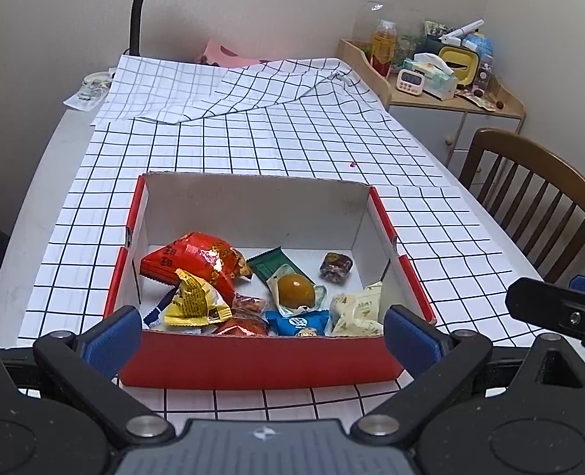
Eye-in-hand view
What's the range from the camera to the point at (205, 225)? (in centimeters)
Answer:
48
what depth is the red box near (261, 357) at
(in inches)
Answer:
12
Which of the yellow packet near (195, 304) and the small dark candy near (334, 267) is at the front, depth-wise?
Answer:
yellow packet
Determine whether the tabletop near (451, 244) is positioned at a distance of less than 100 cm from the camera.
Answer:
yes
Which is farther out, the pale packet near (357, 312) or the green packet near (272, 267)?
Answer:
green packet
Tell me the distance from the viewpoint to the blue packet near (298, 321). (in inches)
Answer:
16
